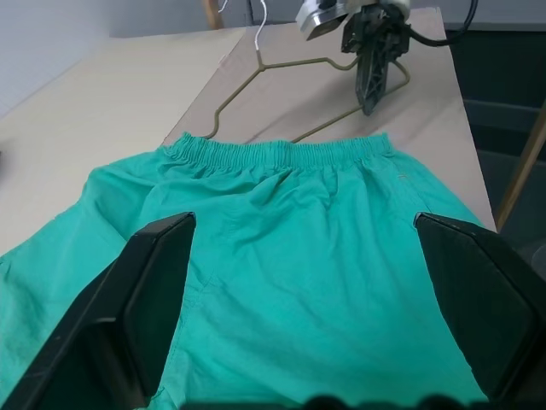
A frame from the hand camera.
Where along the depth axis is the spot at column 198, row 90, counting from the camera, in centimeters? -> Looks like 55.5 cm.
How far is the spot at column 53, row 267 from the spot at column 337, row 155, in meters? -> Straight line: 0.297 m.
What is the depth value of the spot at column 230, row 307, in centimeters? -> 25.8 cm.
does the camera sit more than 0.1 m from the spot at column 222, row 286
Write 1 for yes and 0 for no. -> 1
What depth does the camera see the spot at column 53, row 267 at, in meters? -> The camera is 0.314 m from the spot at column 53, row 267.
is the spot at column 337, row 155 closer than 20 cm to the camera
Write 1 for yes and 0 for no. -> 0
